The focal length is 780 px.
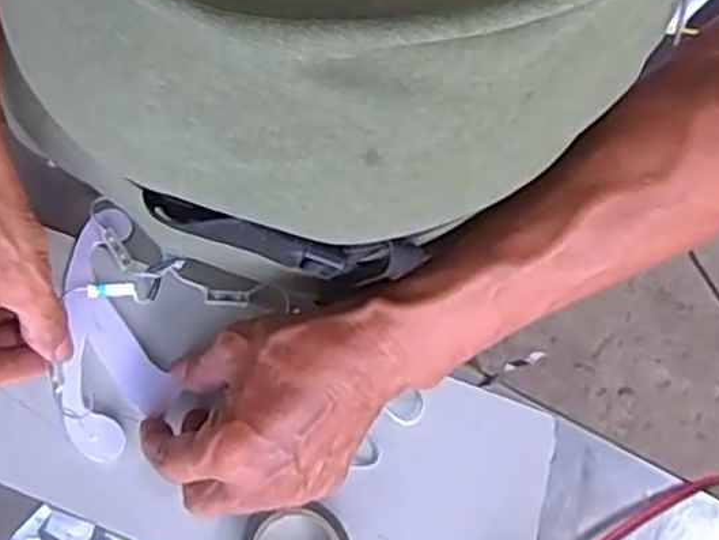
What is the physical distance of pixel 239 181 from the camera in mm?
281

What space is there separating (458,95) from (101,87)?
12.6 cm

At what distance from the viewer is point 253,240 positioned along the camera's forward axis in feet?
1.033

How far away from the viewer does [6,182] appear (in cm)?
35.5

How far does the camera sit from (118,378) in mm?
448

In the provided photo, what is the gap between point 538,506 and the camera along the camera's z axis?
0.478 metres

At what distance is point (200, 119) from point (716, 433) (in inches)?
47.74

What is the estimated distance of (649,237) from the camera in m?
0.355

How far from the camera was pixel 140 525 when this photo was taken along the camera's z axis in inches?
17.31

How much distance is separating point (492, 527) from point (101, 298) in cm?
24.7

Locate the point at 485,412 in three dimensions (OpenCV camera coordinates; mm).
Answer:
(66, 75, 485)

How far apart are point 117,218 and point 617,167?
0.277 m

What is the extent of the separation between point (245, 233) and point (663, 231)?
0.572 feet

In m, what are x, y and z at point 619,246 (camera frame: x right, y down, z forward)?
(0.106, -0.014, 0.359)

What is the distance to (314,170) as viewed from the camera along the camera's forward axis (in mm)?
275

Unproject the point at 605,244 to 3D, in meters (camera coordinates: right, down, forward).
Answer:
(0.101, -0.015, 0.358)

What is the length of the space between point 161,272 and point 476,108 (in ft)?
0.803

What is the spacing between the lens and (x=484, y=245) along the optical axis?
0.366 metres
